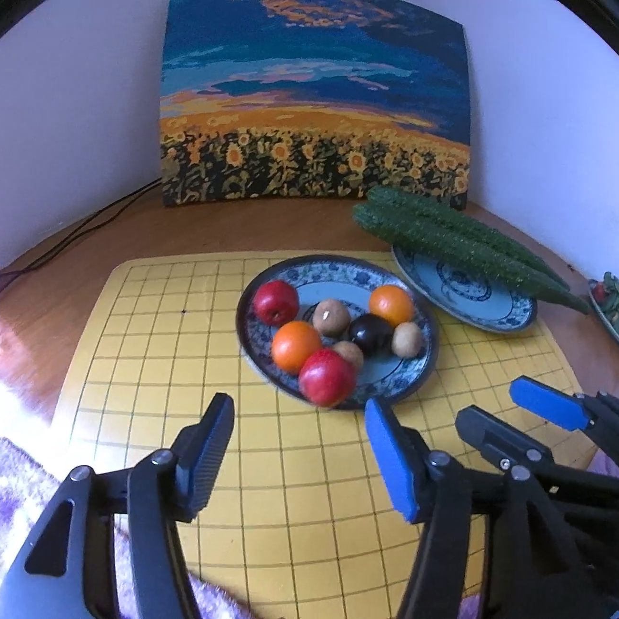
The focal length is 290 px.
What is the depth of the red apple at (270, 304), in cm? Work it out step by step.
Real size ≈ 3.1 cm
Edges: (254, 309), (298, 298)
Size in pixels = √((298 − 254)² + (309 − 298)²) = 45 px
Distance = focal length × real size / size in pixels = 290 × 3.1 / 45 = 20.0 cm
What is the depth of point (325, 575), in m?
0.107
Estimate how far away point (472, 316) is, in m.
0.232
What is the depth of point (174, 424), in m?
0.159
